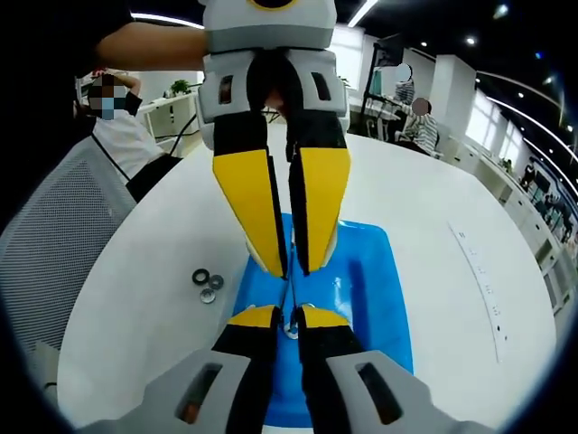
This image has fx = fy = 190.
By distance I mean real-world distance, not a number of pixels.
- dist point 384,293 to point 197,337?
- 167 mm.
- Is point 191,212 more remote from the camera than point 358,272?
- Yes.
- Give the depth of point 197,337 relative to the camera.
- 129 mm.
- Distance between point 265,292 and point 191,212 please
- 160 mm.
- Would you say point 384,293 or point 205,255 is farther from the camera?
- Point 205,255.
- Is the gap between the camera and point 265,292 smaller than 72 mm?
- No.
